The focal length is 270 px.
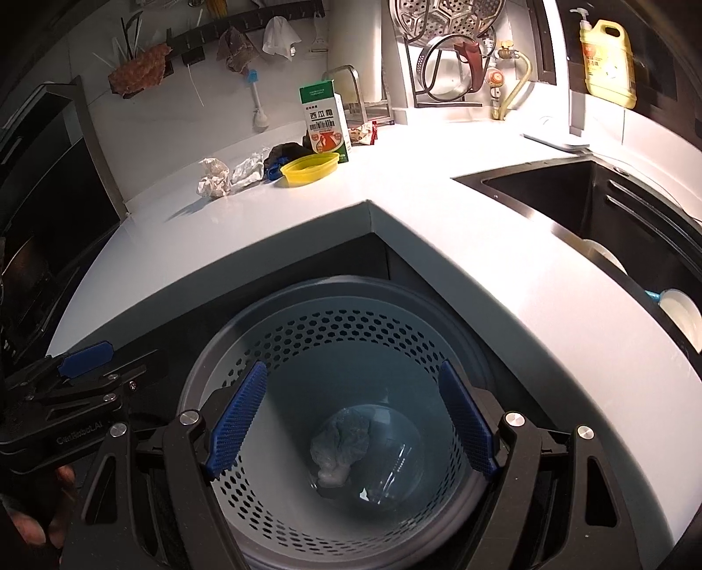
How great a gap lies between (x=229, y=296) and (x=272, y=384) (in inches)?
5.05

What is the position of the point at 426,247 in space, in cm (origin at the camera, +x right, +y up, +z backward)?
(5.2, 3.6, -18.4)

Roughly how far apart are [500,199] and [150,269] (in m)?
0.37

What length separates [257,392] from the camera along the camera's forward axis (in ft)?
0.34

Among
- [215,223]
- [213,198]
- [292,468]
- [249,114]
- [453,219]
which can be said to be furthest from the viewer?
[249,114]

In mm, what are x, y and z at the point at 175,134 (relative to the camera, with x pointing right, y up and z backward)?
(-477, 446, -511)

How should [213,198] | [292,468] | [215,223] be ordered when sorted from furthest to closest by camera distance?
1. [213,198]
2. [292,468]
3. [215,223]

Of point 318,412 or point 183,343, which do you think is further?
point 318,412

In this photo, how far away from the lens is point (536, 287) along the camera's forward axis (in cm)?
13.2

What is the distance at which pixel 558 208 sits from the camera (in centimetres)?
32.6

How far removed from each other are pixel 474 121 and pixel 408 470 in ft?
2.46

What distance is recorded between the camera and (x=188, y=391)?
20.6 cm

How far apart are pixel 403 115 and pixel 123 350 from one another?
2.190 ft

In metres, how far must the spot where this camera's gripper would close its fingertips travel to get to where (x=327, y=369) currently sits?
0.23

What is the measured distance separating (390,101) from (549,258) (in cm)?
55.5

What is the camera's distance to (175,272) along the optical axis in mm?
221

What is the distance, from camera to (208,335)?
10.40 inches

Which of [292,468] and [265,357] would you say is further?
[292,468]

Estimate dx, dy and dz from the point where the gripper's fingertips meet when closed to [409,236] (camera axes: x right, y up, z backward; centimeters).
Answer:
(4.3, 8.5, -7.0)

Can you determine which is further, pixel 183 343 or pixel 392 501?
pixel 392 501

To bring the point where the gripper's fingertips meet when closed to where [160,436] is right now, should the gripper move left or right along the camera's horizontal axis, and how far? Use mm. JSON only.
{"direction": "left", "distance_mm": 63}

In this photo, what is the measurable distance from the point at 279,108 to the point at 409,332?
0.71m

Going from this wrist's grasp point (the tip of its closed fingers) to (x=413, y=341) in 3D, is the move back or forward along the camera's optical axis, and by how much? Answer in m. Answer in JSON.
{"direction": "forward", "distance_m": 0.132}

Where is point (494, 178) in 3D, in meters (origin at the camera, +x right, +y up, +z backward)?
(0.157, 0.133, -0.246)

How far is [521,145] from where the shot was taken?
1.128ft

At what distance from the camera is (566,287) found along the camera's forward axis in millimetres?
126

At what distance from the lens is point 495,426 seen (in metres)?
0.07
